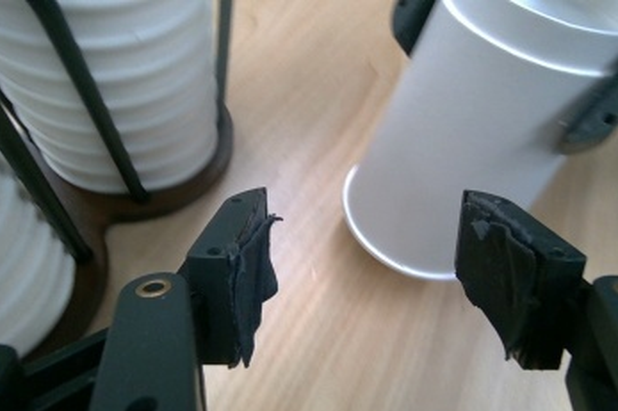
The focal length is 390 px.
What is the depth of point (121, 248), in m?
0.188
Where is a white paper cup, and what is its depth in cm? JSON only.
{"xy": [510, 59], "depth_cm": 11.0}
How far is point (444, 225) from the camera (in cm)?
15.7
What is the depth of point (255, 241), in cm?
8.7
